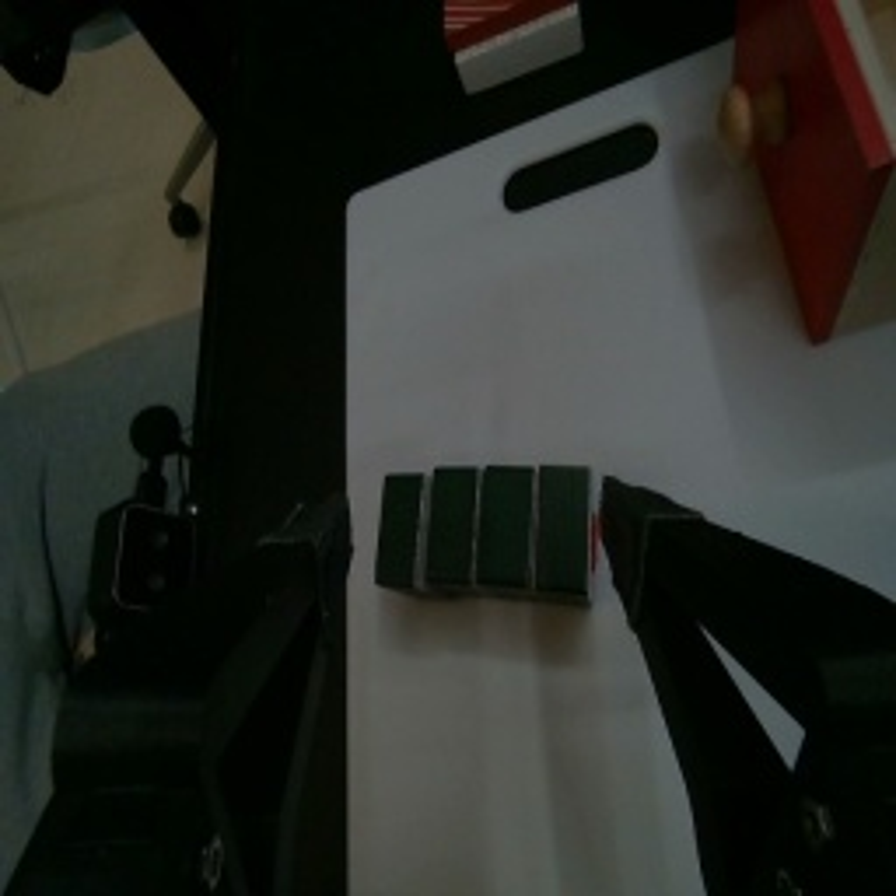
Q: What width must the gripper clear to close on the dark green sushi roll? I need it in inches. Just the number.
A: 0.7
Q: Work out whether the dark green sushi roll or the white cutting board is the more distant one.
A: white cutting board
